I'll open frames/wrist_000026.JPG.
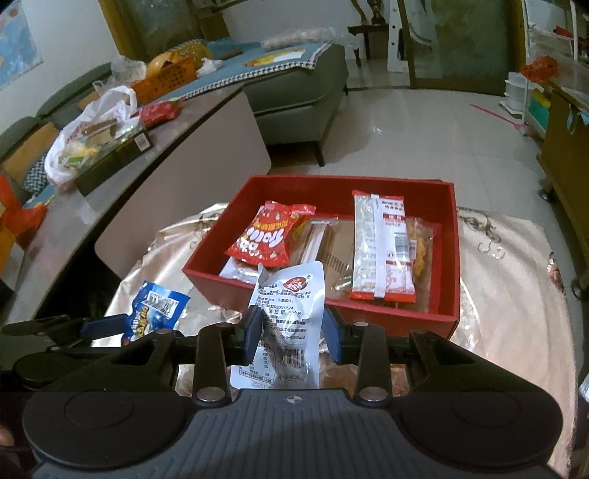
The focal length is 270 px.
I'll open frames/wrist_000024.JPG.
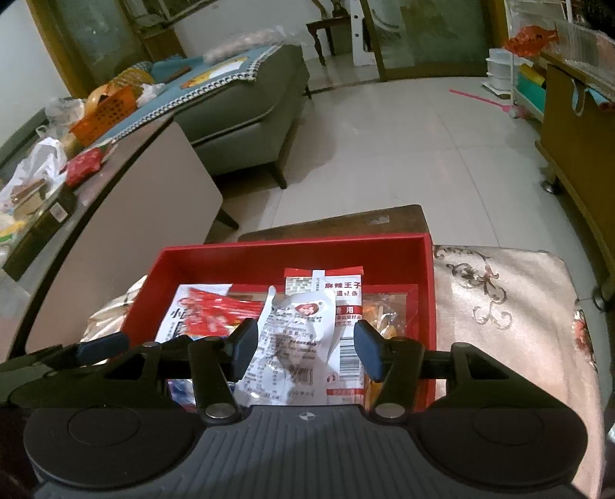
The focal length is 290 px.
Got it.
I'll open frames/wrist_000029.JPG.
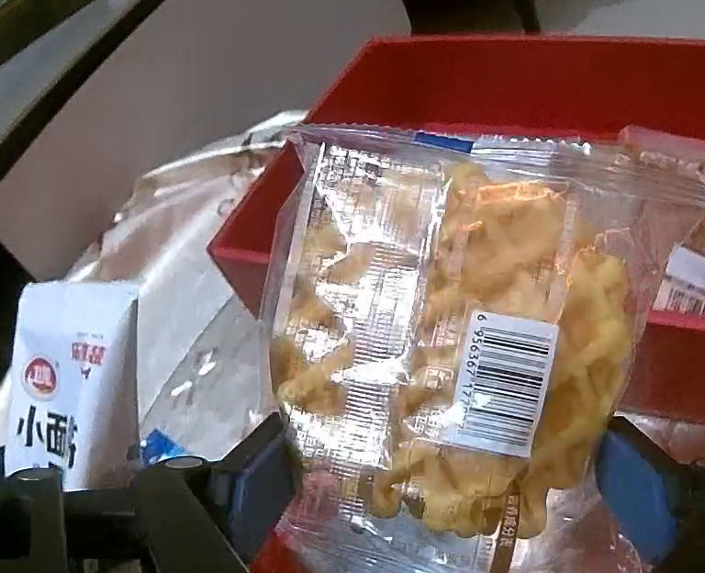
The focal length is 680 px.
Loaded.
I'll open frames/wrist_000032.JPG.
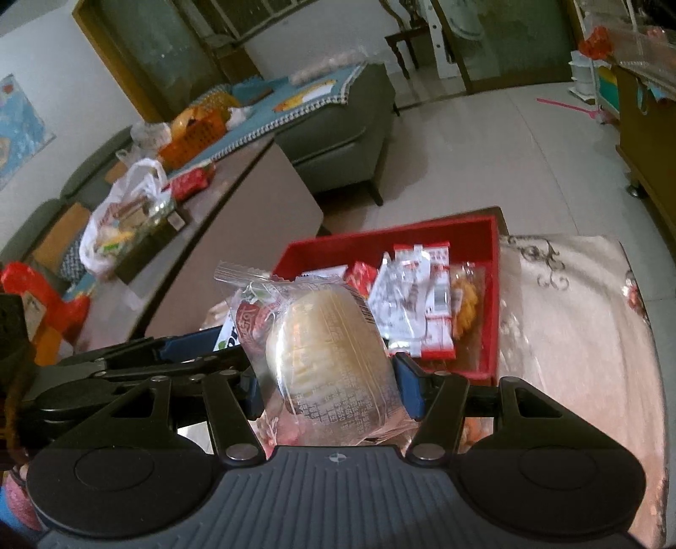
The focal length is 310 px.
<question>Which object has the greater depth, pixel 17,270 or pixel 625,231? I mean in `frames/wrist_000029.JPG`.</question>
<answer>pixel 17,270</answer>
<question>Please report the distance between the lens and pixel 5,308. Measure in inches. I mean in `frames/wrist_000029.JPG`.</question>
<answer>~17.4 inches</answer>
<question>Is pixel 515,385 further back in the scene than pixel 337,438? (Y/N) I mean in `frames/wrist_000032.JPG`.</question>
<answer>N</answer>
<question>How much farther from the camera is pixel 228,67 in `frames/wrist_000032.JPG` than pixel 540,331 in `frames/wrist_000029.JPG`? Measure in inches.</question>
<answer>85.7 inches</answer>
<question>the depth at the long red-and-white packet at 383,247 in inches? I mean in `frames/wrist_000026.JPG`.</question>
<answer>~9.9 inches</answer>
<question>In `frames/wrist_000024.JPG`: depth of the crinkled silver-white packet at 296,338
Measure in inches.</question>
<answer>~7.2 inches</answer>
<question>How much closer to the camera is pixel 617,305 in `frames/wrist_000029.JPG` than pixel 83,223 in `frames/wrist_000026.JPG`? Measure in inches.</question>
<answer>9.0 inches</answer>
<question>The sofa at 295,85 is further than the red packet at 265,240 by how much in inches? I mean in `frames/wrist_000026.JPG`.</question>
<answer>~15.5 inches</answer>
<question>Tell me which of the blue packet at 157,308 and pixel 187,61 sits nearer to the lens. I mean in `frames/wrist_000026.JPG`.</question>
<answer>the blue packet at 157,308</answer>
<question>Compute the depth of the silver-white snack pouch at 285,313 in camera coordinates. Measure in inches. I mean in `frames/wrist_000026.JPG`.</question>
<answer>~5.5 inches</answer>
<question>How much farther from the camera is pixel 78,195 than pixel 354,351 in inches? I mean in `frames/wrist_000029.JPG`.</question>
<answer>~12.8 inches</answer>
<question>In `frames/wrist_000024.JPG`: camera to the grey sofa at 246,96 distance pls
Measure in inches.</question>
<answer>~24.2 inches</answer>
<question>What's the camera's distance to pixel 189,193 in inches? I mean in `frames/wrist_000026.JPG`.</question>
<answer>~20.6 inches</answer>
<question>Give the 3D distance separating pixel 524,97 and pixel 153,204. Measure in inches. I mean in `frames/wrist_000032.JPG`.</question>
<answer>~62.1 inches</answer>
